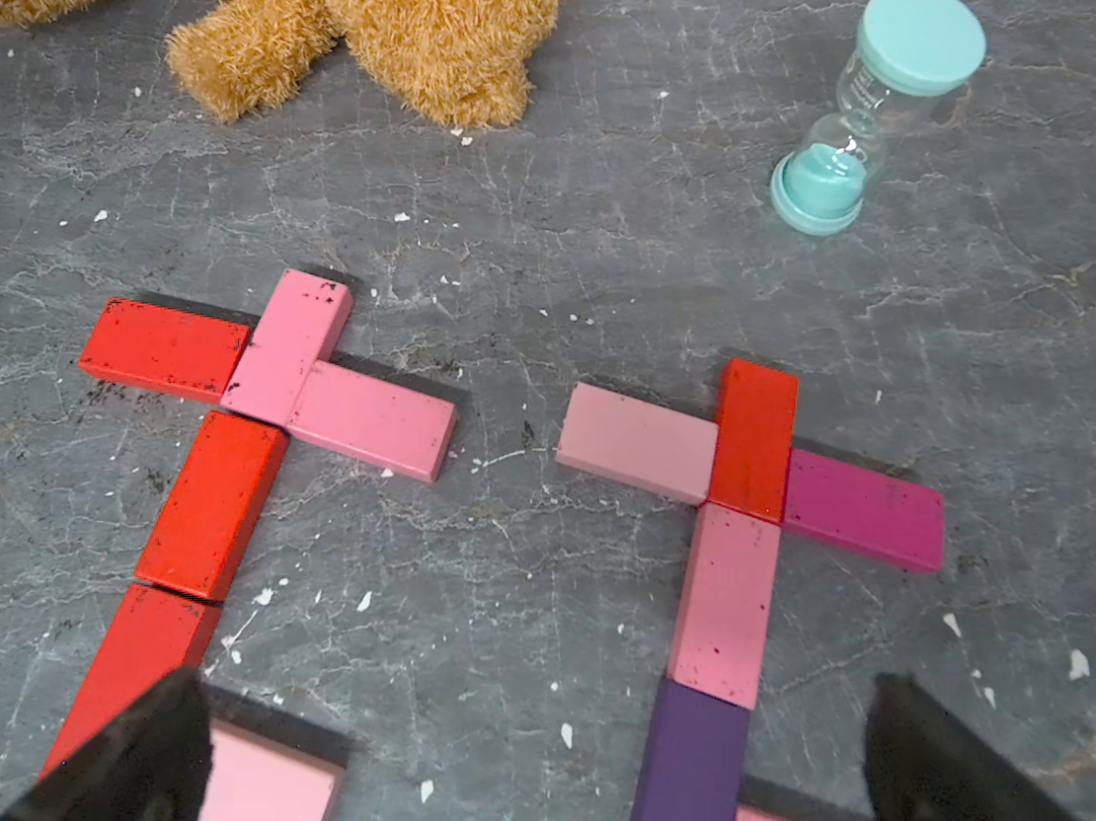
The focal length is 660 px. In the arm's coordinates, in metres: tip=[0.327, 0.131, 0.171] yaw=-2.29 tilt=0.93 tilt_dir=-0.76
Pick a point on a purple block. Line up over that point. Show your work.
Purple block: pixel (686, 786)
Where the gripper would land: (526, 691)
Error right in the image: about 0.053 m
Error up in the image: about -0.025 m
Image right, in the arm's axes = (cos(yaw), sin(yaw)) = (cos(-2.29), sin(-2.29)) = (-0.659, -0.752)
Image up, in the arm's axes = (-sin(yaw), cos(yaw)) = (0.752, -0.659)
Move = error right * image right + error up * image up = 0.053 * (-0.659, -0.752) + (-0.025) * (0.752, -0.659) = (-0.054, -0.023) m
Target = tip + move = (0.327, 0.131) + (-0.054, -0.023) = (0.273, 0.108) m
Distance to move = sqrt((-0.054)^2 + (-0.023)^2) = 0.059 m
Lined up before the move (within 0.02 m)? 0.059 >= 0.02, so no
